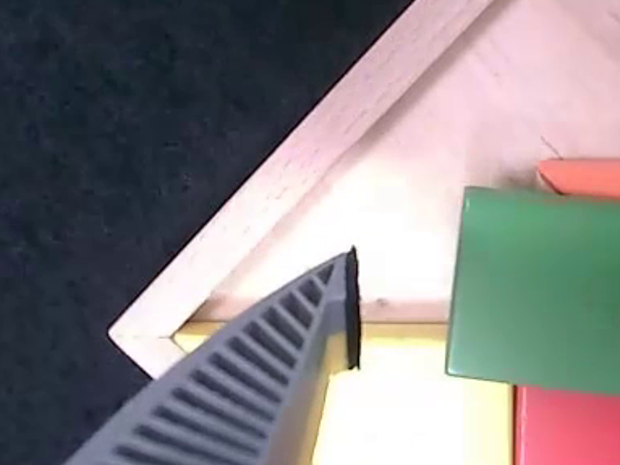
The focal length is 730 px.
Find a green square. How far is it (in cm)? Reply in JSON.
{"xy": [557, 271], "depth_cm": 12.8}
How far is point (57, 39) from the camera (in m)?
0.142
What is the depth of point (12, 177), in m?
0.150
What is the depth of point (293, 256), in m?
0.146
